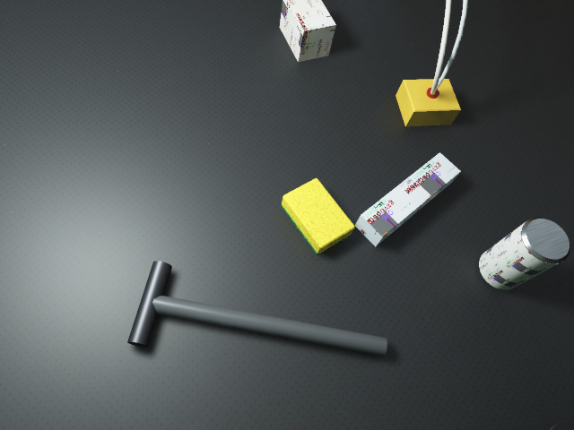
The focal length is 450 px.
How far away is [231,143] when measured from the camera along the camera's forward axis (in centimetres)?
74.0

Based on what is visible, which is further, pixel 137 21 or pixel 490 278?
pixel 137 21

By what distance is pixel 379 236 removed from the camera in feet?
2.149

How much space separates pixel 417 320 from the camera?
63.9 centimetres

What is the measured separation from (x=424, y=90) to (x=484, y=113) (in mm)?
142

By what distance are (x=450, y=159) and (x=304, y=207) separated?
0.294 metres

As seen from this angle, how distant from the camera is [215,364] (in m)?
0.581

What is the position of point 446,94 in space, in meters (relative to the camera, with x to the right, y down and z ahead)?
(0.280, -0.212, 0.784)

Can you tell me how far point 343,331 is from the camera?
0.596 m

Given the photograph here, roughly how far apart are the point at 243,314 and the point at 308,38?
50.1 cm

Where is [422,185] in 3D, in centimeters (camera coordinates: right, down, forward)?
(21.3, -4.6, 69.9)

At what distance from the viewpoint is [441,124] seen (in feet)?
2.640

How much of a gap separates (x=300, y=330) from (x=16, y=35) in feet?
2.346

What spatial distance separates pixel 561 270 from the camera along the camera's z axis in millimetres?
703

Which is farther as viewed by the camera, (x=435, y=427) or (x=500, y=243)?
(x=500, y=243)

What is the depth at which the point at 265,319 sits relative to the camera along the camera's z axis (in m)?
0.590

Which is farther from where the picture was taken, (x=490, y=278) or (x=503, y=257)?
(x=490, y=278)

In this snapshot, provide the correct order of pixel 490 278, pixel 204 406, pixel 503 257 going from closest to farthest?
1. pixel 204 406
2. pixel 503 257
3. pixel 490 278

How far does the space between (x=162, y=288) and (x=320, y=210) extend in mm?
249

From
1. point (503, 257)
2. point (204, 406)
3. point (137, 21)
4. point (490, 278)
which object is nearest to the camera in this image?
point (204, 406)

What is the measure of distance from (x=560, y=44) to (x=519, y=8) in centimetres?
12.2

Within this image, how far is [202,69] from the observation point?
2.643 ft

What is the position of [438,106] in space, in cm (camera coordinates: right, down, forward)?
(26.0, -18.8, 77.0)
